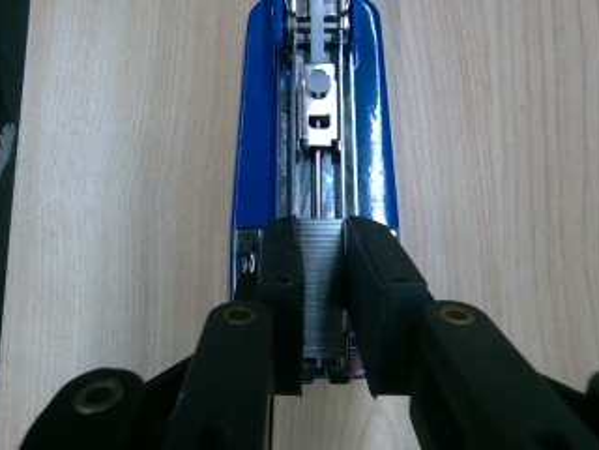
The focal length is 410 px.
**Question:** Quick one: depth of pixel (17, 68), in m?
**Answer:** 0.216 metres, roughly.

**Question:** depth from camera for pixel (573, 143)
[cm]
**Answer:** About 15.2 centimetres from the camera.

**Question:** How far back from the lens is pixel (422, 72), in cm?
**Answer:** Somewhere near 15.4 centimetres.

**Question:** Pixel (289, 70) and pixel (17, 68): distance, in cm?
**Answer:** Best guess: 17.6 centimetres.

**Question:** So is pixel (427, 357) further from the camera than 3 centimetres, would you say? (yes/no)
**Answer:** yes

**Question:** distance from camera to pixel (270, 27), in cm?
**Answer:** Maybe 14.2 centimetres.

